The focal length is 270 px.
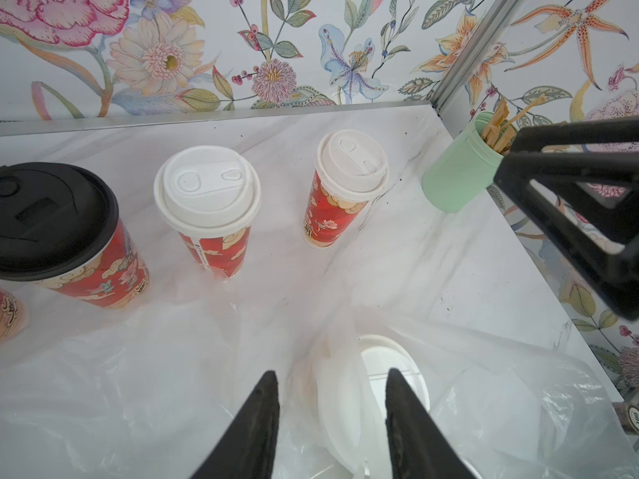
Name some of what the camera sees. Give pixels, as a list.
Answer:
- white lid [385,356]

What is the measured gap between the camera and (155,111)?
1.603 ft

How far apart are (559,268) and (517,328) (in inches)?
8.49

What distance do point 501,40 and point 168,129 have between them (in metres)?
0.704

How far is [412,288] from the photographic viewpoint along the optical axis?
17.78 inches

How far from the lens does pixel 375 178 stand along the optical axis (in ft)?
0.940

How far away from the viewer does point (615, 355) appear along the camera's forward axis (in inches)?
20.23

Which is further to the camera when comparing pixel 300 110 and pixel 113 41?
pixel 300 110

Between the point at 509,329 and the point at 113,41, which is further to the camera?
the point at 509,329

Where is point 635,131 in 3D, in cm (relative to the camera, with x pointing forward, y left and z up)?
(10.8, -13.8, 4.4)

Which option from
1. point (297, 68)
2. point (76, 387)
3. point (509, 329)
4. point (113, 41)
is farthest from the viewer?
point (297, 68)

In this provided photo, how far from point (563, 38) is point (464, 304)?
19.99 inches

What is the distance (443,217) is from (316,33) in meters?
0.404

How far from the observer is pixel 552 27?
1.587 ft

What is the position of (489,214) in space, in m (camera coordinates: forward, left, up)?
(0.571, -0.374, 0.053)

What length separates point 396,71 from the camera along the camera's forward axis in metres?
0.609

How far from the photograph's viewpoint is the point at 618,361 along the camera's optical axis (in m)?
0.511

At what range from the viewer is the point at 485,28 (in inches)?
22.22
